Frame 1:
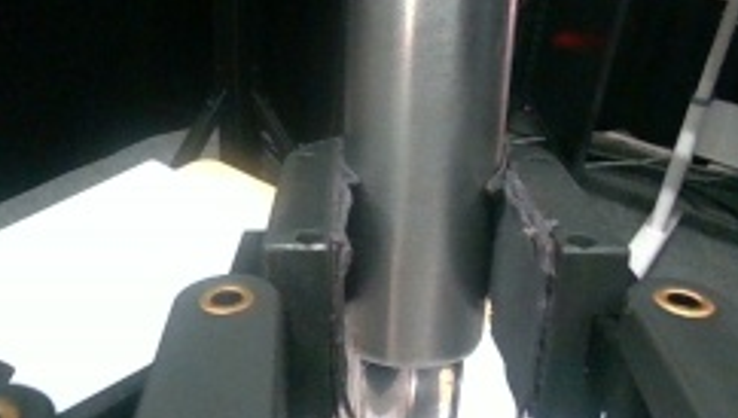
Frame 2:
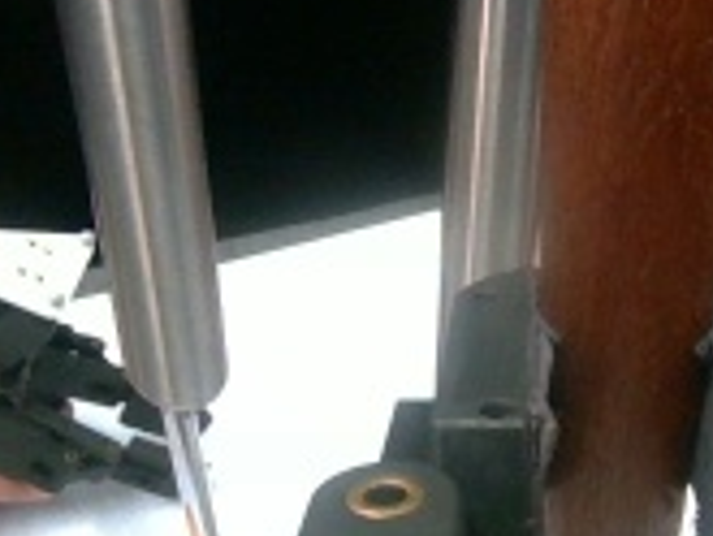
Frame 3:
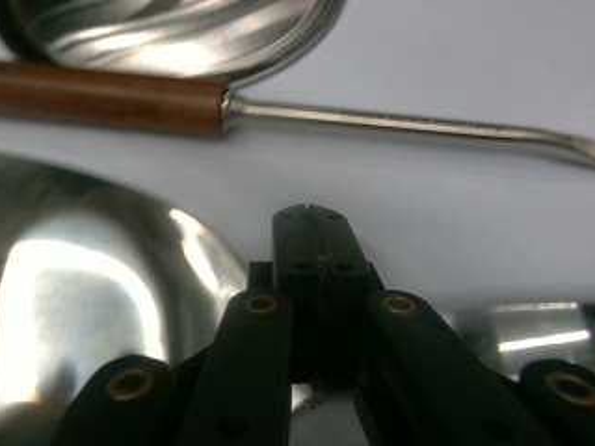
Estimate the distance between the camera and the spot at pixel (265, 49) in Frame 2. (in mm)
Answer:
1373 mm
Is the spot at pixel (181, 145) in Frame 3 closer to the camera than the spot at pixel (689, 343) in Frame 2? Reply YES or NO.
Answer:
NO
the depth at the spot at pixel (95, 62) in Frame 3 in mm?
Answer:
142 mm
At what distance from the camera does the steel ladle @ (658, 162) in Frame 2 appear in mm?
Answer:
79 mm
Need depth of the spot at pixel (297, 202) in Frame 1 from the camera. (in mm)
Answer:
84 mm
